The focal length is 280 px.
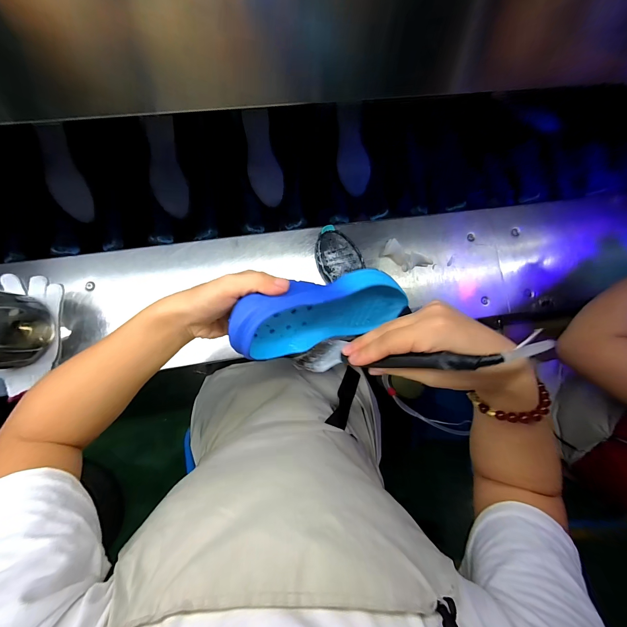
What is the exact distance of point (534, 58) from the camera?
554 millimetres

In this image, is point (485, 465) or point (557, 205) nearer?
point (485, 465)

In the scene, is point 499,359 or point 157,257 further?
point 157,257

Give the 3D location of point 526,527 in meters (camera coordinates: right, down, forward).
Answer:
(0.175, 0.175, 0.231)

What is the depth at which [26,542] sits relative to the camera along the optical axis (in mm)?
171

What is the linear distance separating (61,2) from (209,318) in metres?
0.514

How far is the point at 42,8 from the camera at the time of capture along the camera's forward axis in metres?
0.375

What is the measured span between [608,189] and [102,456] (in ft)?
5.692

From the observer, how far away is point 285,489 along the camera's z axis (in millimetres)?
228

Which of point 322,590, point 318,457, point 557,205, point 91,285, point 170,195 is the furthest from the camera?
point 557,205

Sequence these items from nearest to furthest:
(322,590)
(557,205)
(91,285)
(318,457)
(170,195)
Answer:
(322,590) < (318,457) < (91,285) < (170,195) < (557,205)

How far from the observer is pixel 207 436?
0.446m

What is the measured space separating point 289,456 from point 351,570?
0.120 meters

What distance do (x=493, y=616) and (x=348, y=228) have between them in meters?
0.557

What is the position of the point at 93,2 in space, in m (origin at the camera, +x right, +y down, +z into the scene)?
(-0.311, -0.441, 0.399)

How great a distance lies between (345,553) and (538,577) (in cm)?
14.2

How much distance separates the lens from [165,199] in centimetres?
57.0

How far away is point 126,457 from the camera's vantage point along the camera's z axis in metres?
1.080

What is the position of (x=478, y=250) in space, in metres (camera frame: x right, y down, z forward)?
(0.363, -0.138, 0.619)

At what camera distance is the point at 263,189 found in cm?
60.0

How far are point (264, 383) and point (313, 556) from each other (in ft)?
1.022

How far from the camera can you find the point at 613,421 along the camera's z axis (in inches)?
19.57

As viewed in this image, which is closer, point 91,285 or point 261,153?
point 91,285
